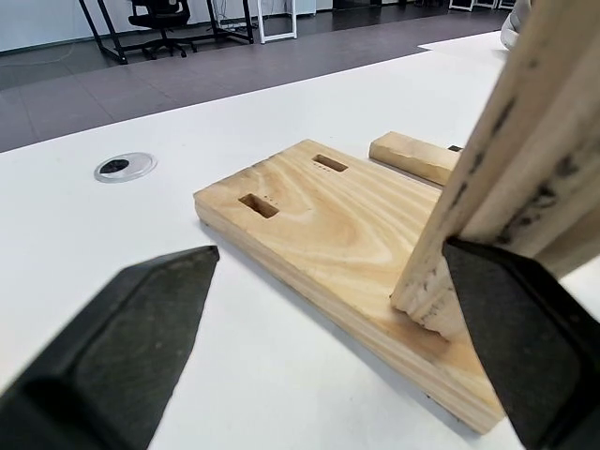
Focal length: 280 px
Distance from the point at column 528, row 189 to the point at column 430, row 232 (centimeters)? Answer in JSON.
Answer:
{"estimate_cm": 3.2}
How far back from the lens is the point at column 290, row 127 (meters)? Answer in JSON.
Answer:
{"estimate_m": 0.391}
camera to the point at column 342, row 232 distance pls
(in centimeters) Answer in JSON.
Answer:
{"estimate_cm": 19.6}
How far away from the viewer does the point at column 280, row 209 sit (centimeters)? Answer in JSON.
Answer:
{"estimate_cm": 21.3}
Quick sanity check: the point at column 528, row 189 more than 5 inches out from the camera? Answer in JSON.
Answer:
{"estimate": false}
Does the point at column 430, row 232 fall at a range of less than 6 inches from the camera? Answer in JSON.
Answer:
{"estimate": true}
